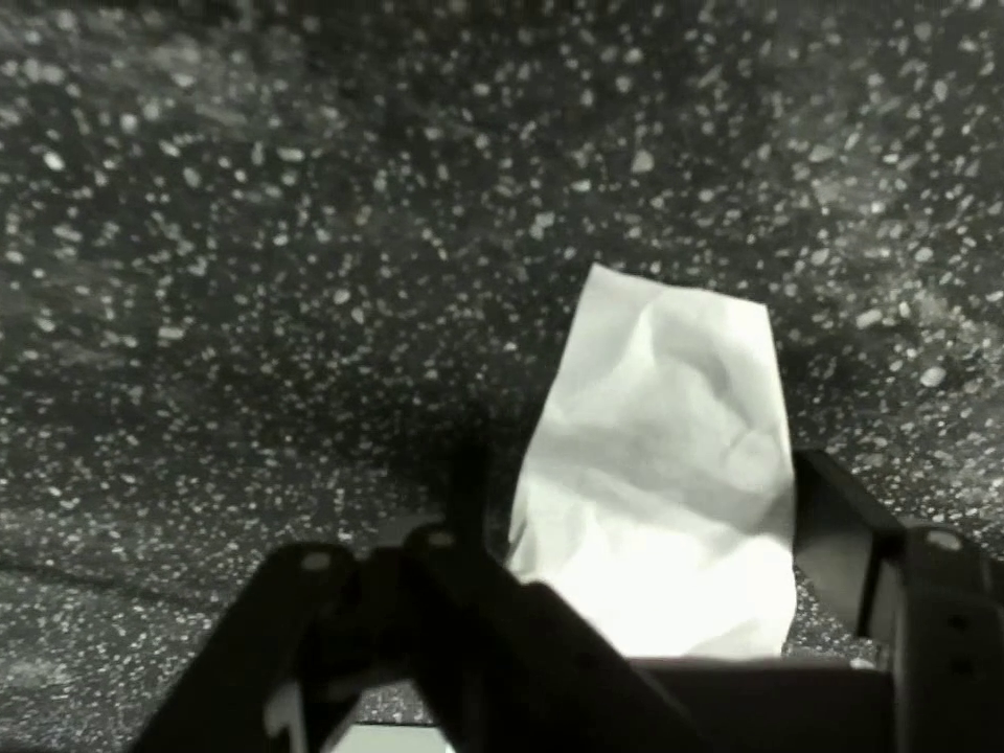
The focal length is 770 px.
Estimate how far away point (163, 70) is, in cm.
10.7
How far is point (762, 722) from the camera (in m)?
0.086
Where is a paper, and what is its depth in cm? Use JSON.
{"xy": [651, 524], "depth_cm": 15.7}
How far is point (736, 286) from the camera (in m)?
0.135
